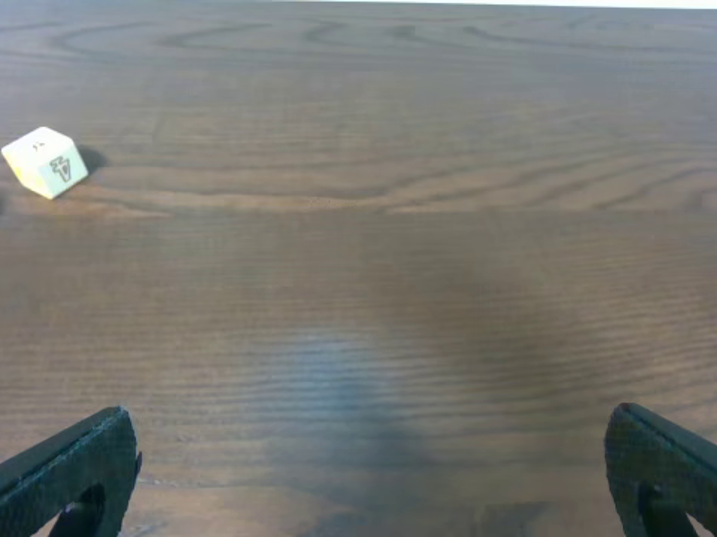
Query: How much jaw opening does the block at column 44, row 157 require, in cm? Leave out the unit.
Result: 4.2
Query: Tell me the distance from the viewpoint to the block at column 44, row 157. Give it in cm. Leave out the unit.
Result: 29.6
